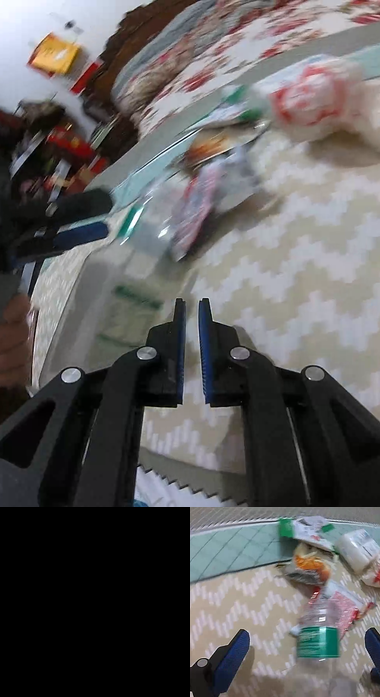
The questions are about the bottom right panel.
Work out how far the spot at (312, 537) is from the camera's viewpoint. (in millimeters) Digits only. 204
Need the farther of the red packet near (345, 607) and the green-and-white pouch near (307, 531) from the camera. green-and-white pouch
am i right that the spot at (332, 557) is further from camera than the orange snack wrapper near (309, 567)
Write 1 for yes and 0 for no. 1
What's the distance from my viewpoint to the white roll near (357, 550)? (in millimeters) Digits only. 206
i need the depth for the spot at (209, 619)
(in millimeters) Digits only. 152
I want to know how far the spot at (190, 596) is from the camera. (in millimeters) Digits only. 153
